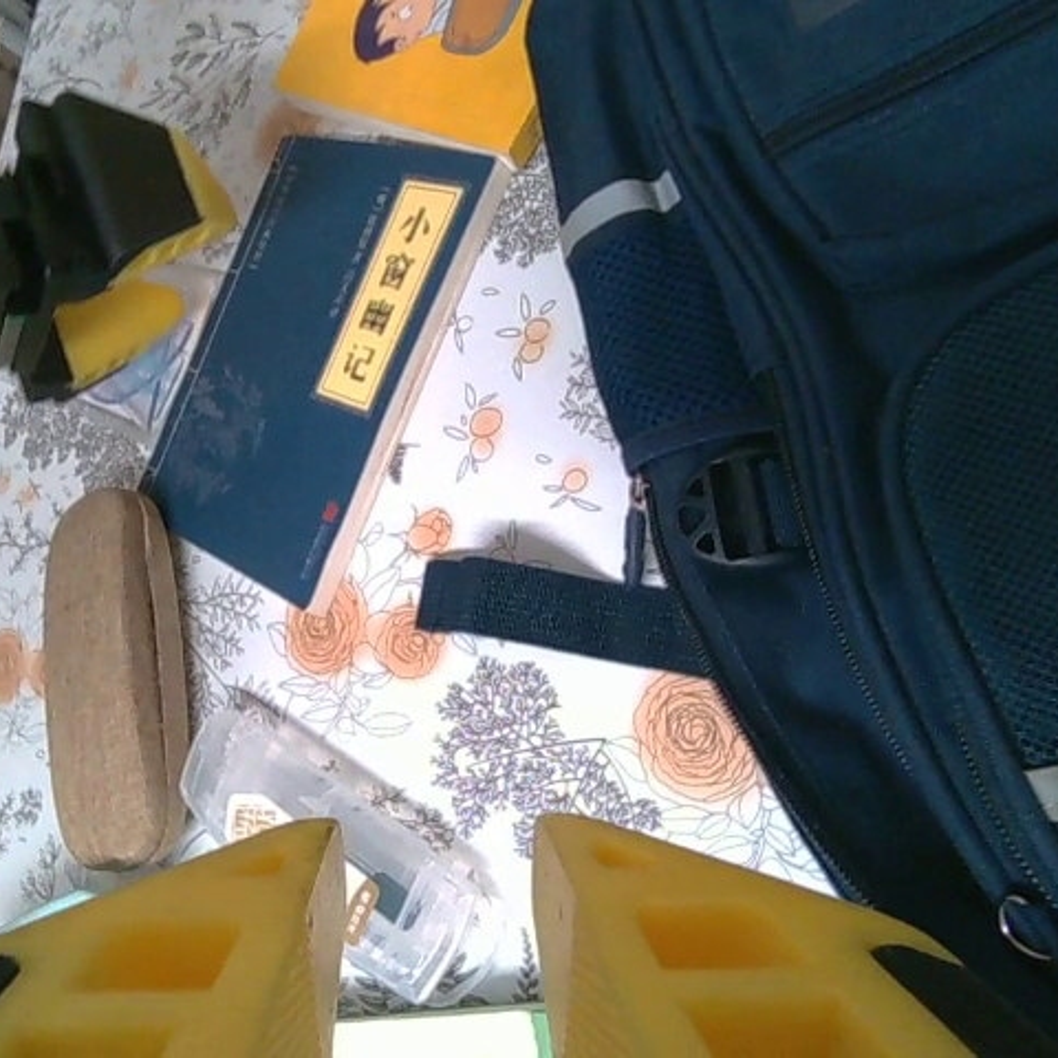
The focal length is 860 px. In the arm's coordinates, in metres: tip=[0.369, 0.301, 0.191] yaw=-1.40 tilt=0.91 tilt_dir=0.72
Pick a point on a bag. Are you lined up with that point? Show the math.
Bag: at (845, 219)
Going straight down, the gripper lands at: (792, 811)
Error right in the image ≈ 0.043 m
Error up in the image ≈ 0.131 m
Image right, in the arm's axes = (cos(yaw), sin(yaw)) = (cos(-1.40), sin(-1.40)) = (0.170, -0.985)
Image up, in the arm's axes = (-sin(yaw), cos(yaw)) = (0.985, 0.170)
Move = error right × image right + error up × image up = 0.043 × (0.170, -0.985) + 0.131 × (0.985, 0.170) = (0.136, -0.020) m
New position = tip + move = (0.369, 0.301) + (0.136, -0.020) = (0.505, 0.281) m
Distance to move = √(0.136² + (-0.020)²) = 0.137 m
Lined up (within 0.02 m)? 0.137 ≥ 0.02, so no
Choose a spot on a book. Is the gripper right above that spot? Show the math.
Book: at (364, 232)
Going straight down, the gripper lands at: (792, 811)
Error right in the image ≈ -0.130 m
Error up in the image ≈ 0.225 m
Image right, in the arm's axes = (cos(yaw), sin(yaw)) = (cos(-1.40), sin(-1.40)) = (0.170, -0.985)
Image up, in the arm's axes = (-sin(yaw), cos(yaw)) = (0.985, 0.170)
Move = error right × image right + error up × image up = -0.130 × (0.170, -0.985) + 0.225 × (0.985, 0.170) = (0.200, 0.166) m
New position = tip + move = (0.369, 0.301) + (0.200, 0.166) = (0.569, 0.467) m
Distance to move = √(0.200² + 0.166²) = 0.260 m
Lined up (within 0.02 m)? 0.260 ≥ 0.02, so no
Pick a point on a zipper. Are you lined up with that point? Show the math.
Zipper: at (957, 54)
Going straight down, the gripper lands at: (792, 811)
Error right in the image ≈ 0.071 m
Error up in the image ≈ 0.157 m
Image right, in the arm's axes = (cos(yaw), sin(yaw)) = (cos(-1.40), sin(-1.40)) = (0.170, -0.985)
Image up, in the arm's axes = (-sin(yaw), cos(yaw)) = (0.985, 0.170)
Move = error right × image right + error up × image up = 0.071 × (0.170, -0.985) + 0.157 × (0.985, 0.170) = (0.167, -0.043) m
New position = tip + move = (0.369, 0.301) + (0.167, -0.043) = (0.536, 0.258) m
Distance to move = √(0.167² + (-0.043)²) = 0.172 m
Lined up (within 0.02 m)? 0.172 ≥ 0.02, so no
